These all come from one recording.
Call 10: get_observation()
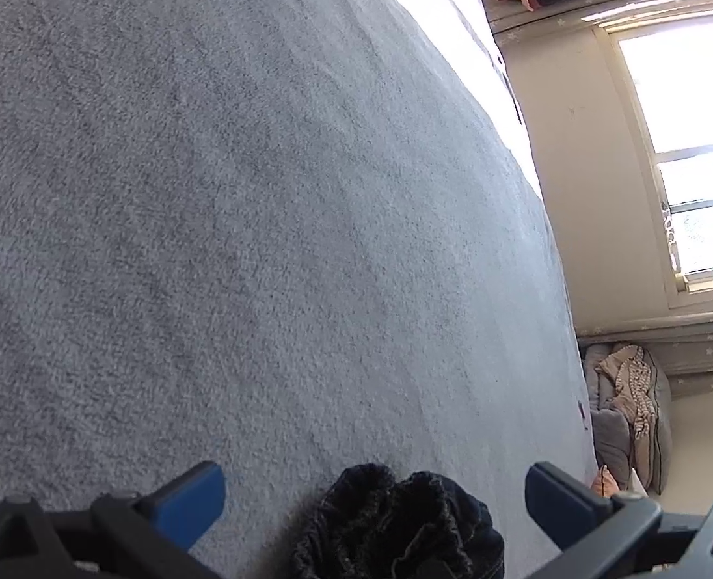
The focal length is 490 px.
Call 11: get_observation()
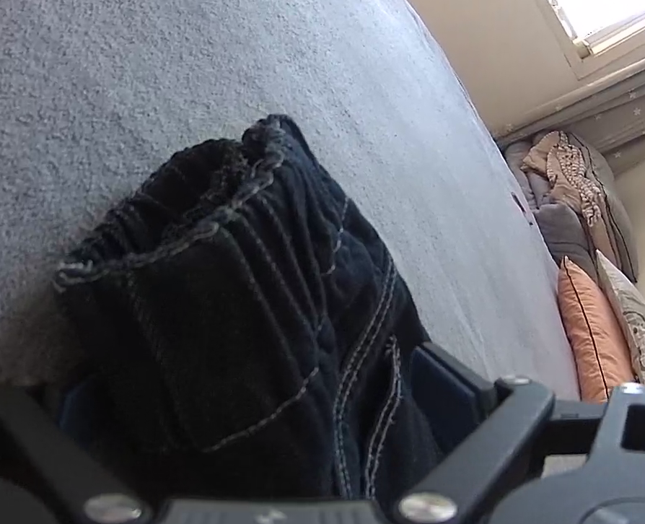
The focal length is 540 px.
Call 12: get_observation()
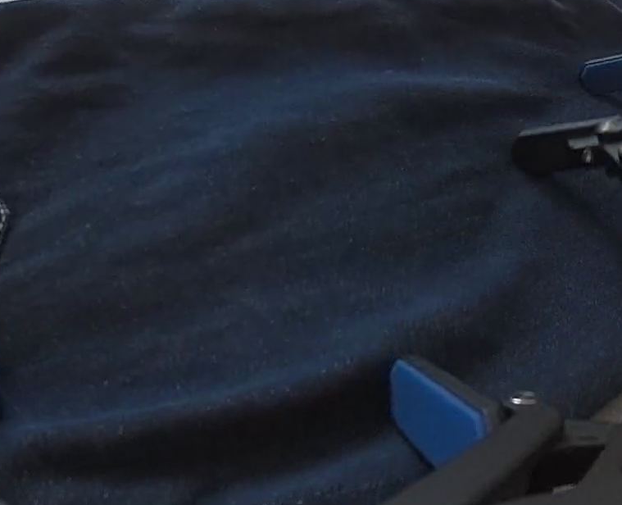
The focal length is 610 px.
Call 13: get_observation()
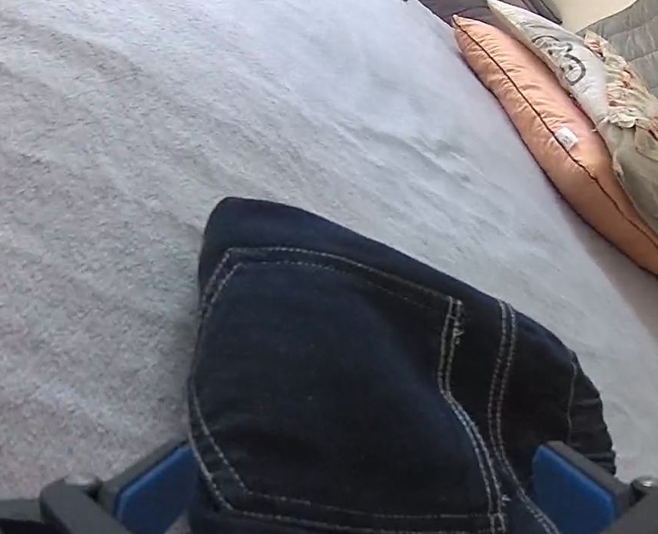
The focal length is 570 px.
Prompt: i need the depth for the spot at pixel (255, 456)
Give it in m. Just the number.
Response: 0.168

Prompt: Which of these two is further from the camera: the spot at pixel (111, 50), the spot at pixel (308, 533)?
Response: spot at pixel (111, 50)

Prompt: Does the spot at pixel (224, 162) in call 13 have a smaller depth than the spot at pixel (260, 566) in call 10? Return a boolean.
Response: False

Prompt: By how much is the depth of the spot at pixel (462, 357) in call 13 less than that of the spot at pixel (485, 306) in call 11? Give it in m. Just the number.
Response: 0.299

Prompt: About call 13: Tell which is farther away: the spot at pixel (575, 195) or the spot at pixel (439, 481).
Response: spot at pixel (575, 195)

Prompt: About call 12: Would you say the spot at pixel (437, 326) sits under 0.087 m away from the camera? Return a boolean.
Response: False

